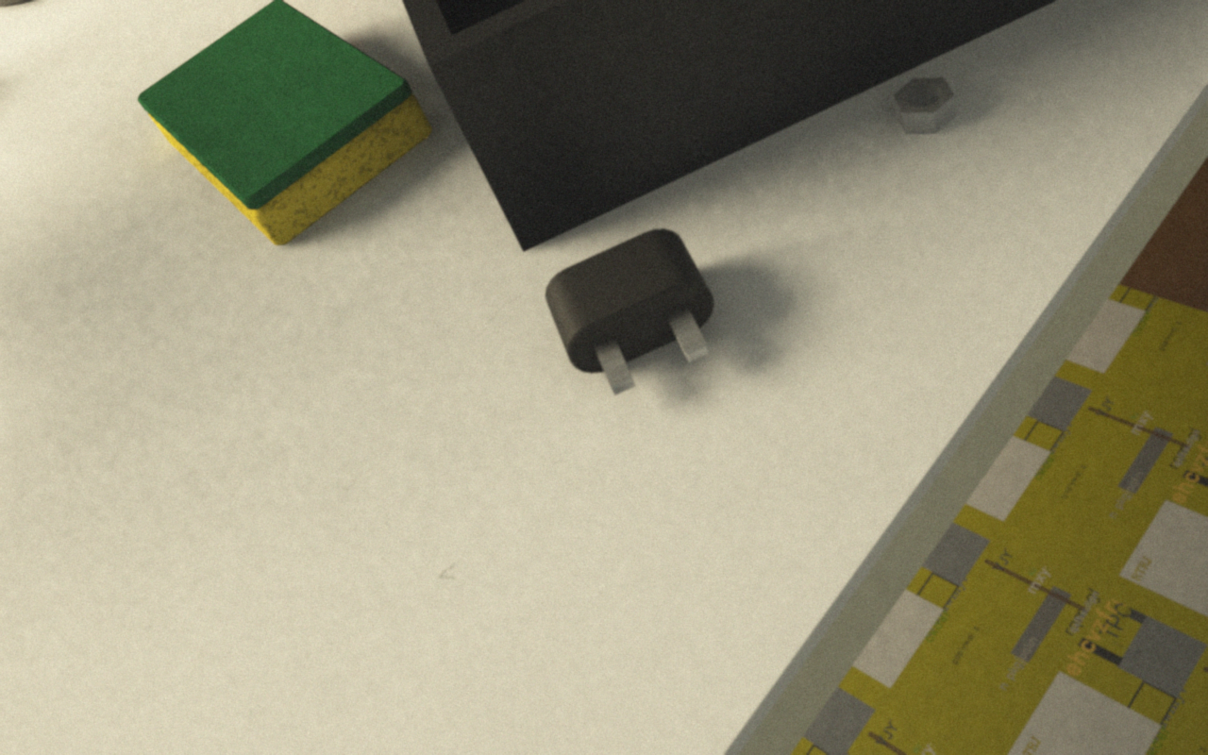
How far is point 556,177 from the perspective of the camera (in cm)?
36.0

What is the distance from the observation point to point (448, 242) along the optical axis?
1.283ft

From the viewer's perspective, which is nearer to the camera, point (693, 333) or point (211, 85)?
point (693, 333)

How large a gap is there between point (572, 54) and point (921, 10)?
11.3cm

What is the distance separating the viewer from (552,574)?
0.971 ft

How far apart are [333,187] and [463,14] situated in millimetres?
106

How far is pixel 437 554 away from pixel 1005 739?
1002 mm

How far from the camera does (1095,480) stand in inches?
50.98

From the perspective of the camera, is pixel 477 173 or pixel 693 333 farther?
pixel 477 173

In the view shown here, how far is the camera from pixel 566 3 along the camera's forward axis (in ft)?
1.05

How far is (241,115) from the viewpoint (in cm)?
43.4

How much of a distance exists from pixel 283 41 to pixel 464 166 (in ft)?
0.35

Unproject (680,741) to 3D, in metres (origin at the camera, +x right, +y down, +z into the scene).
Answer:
(0.017, 0.081, 0.258)

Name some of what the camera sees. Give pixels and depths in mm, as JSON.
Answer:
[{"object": "plug", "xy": [630, 305], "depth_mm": 318}, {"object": "nut", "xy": [929, 97], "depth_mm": 359}]

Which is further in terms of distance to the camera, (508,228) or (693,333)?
(508,228)

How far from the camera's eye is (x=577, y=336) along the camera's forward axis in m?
0.32

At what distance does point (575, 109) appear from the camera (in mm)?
345

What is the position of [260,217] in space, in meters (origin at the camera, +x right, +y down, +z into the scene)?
(-0.120, -0.056, 0.405)
